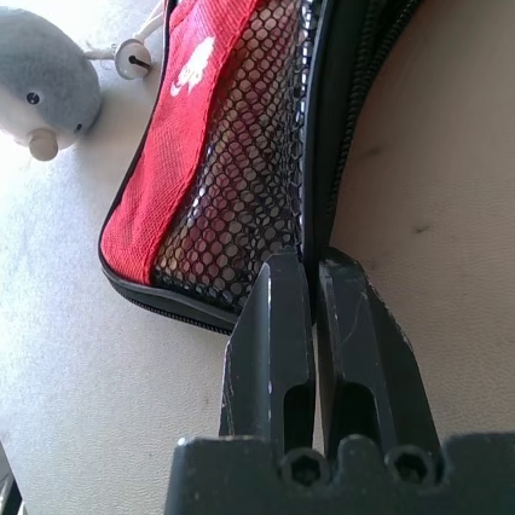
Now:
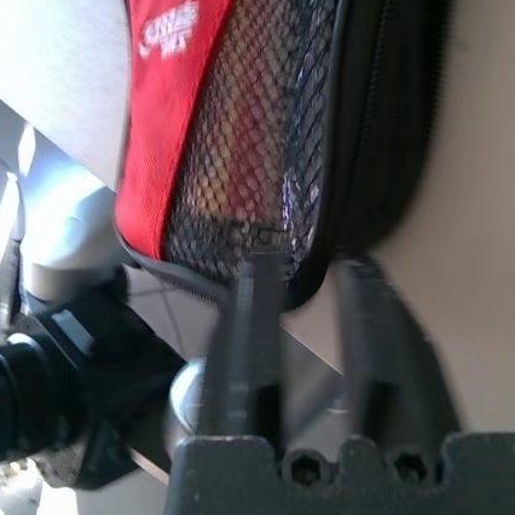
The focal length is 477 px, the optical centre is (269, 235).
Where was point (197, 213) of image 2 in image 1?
moved
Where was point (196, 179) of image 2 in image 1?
moved
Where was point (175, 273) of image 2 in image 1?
moved
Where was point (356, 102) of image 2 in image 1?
moved
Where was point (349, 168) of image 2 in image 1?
moved
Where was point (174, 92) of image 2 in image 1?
moved
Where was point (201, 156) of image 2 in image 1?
moved
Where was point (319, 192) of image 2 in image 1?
moved
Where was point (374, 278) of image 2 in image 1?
on the gripper
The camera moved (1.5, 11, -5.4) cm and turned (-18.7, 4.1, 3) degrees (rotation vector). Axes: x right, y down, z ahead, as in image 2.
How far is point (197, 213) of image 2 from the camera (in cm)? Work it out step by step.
Same point in image 1: it moved, so can't triangulate
Depth ≈ 14.2 cm
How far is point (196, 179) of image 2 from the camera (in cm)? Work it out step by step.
Same point in image 1: it moved, so can't triangulate
Depth ≈ 14.3 cm
